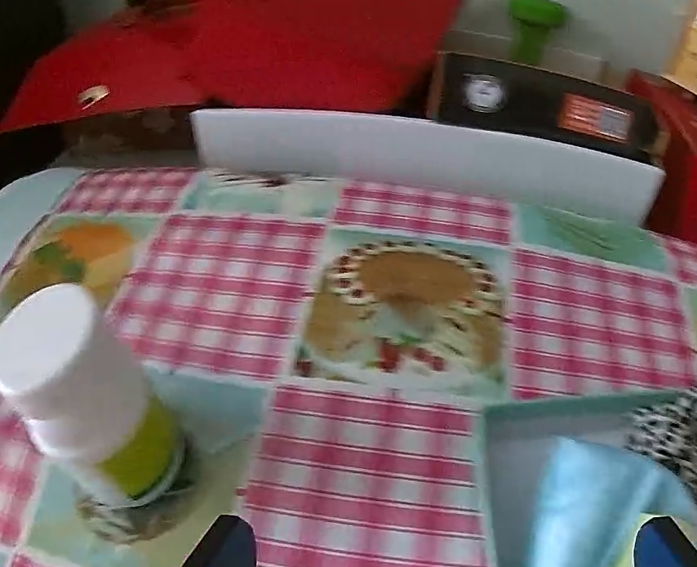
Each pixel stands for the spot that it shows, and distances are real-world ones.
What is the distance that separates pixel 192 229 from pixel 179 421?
0.484ft

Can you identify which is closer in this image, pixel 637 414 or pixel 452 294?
pixel 637 414

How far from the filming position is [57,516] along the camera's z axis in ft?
0.684

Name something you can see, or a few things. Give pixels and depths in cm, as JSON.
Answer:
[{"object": "white bottle", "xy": [77, 386], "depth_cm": 15.4}]

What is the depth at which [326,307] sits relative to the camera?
0.294 m

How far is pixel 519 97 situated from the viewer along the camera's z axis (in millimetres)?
364

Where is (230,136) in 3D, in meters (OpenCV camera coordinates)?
(-0.109, -0.136, 0.437)

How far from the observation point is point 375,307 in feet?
0.957

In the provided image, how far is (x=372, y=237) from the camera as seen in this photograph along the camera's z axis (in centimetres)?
33.2

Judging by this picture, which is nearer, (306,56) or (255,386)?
(255,386)

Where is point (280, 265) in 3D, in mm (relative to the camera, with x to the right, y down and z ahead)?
(-43, -12, 318)

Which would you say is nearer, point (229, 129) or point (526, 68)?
point (526, 68)

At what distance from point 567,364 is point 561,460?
10.0 centimetres

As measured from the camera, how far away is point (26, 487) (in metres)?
0.219

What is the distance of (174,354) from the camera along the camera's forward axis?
0.276m

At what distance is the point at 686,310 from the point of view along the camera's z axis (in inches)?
11.20

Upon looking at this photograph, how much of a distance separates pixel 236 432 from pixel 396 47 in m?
0.317

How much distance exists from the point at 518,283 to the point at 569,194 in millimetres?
141
